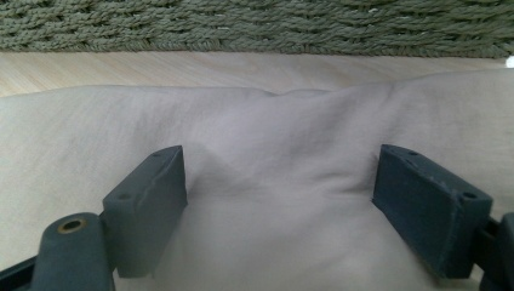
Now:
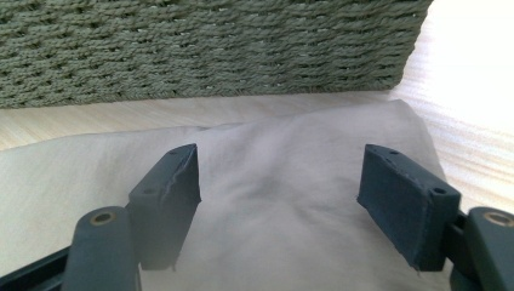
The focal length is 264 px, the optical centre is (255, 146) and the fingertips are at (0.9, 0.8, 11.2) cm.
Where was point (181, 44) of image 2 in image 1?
out of view
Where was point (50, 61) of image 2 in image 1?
out of view
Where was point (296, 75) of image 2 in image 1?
[390, 29]
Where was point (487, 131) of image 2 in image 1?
out of view
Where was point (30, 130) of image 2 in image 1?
[34, 78]
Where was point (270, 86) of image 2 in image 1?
[350, 43]
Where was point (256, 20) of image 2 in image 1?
out of view
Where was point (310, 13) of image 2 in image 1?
out of view
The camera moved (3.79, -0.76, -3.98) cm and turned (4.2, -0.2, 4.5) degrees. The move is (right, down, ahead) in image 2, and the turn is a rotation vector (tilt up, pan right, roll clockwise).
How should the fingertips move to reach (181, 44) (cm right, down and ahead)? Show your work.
In image 1: out of view, so can't triangulate
Depth ≈ 16.1 cm
Right of the camera = (x − centre x) × depth / focal length = (181 − 255) × 16.1 / 264 = -4.5 cm
Down from the camera = (y − centre y) × depth / focal length = (44 − 146) × 16.1 / 264 = -6.2 cm
Offset = (right, down, depth) − fingertips = (-4.5, -6.2, 16.1) − (0.9, 0.8, 11.2) = (-5.4, -7.0, 4.9) cm
If I closed now, would that point be between the fingertips? no
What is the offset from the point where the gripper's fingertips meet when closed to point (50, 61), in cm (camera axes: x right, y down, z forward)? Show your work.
In image 1: out of view, so can't triangulate
Depth ≈ 18.4 cm
Right of the camera ≈ -14.5 cm
Down from the camera ≈ -6.0 cm
Offset = (right, down, depth) − fingertips = (-14.5, -6.0, 18.4) − (0.9, 0.8, 11.2) = (-15.4, -6.8, 7.2) cm
If I closed now, would that point be between the fingertips? no
